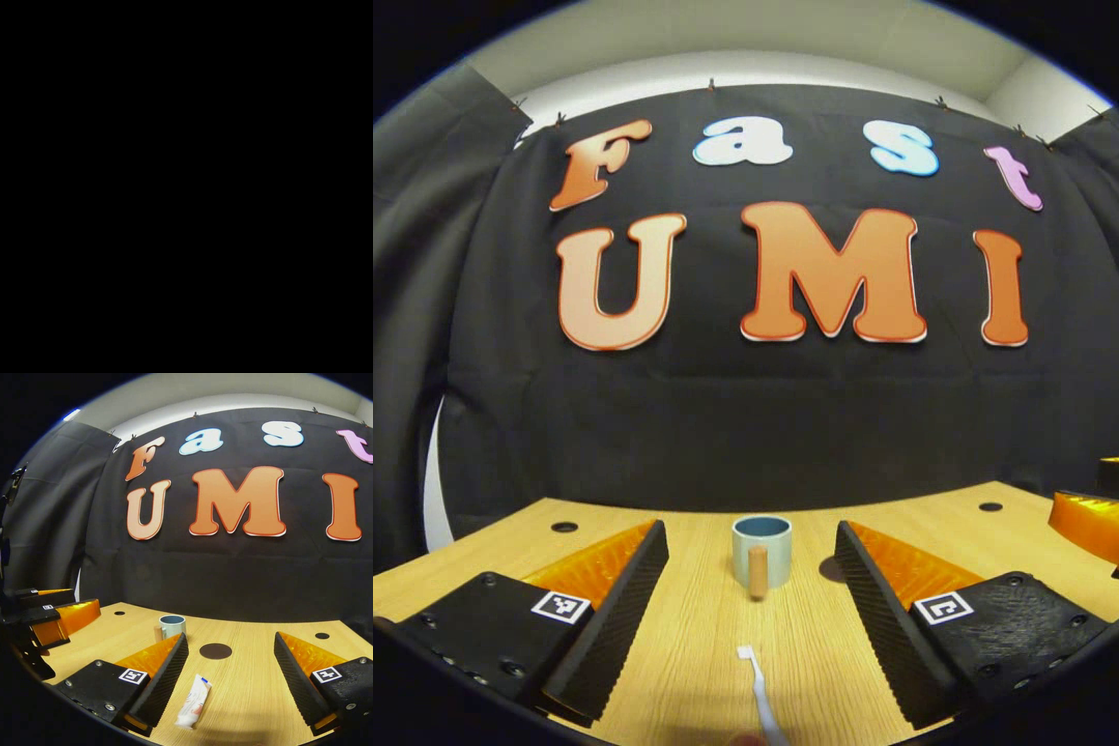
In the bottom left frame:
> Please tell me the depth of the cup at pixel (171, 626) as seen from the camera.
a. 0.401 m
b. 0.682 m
a. 0.401 m
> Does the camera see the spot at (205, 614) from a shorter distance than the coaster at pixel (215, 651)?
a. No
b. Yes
a. No
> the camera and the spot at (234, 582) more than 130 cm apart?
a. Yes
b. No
b. No
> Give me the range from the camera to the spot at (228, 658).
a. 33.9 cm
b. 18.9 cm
a. 33.9 cm
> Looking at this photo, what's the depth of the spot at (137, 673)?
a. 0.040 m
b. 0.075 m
b. 0.075 m
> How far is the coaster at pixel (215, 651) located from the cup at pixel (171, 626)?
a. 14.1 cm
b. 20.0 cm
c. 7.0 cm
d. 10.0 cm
a. 14.1 cm
